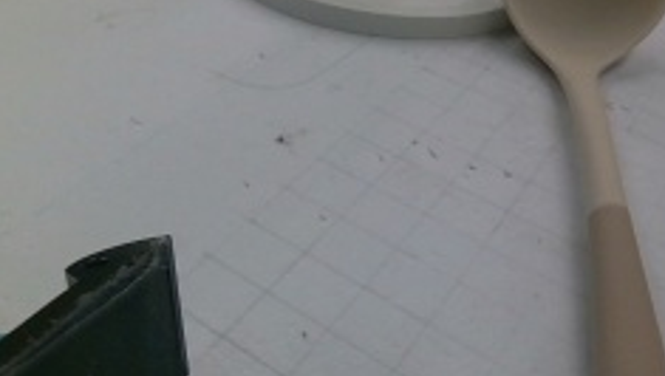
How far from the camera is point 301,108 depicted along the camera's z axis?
262mm

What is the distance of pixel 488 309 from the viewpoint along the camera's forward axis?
7.41 inches

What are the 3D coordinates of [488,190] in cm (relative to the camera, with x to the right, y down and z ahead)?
(5.9, 0.1, 22.8)

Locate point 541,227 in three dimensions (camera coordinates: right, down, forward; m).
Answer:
(0.076, 0.014, 0.215)

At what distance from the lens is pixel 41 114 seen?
25.3 centimetres

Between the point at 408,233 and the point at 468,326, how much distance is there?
42 mm

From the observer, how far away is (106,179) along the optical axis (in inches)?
8.97

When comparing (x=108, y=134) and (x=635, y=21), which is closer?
(x=108, y=134)

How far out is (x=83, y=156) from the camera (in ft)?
0.773

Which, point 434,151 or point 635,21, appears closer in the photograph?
point 434,151

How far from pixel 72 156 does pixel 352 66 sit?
12.2 centimetres

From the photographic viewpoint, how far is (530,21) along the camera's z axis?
29.1 cm

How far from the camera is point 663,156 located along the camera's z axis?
24.6 cm

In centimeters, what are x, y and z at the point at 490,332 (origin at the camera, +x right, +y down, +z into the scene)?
(4.9, 4.4, 18.2)

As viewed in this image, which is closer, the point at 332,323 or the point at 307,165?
the point at 332,323

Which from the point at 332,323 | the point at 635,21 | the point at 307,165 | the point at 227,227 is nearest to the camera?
the point at 332,323

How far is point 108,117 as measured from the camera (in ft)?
0.831

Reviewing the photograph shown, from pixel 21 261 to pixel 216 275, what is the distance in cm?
5.9

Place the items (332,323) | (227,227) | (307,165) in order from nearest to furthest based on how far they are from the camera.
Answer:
(332,323), (227,227), (307,165)

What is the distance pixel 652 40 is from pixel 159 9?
254mm

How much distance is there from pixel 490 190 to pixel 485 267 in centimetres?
3.8

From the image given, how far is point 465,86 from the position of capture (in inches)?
10.96

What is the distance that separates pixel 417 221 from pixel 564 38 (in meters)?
0.138
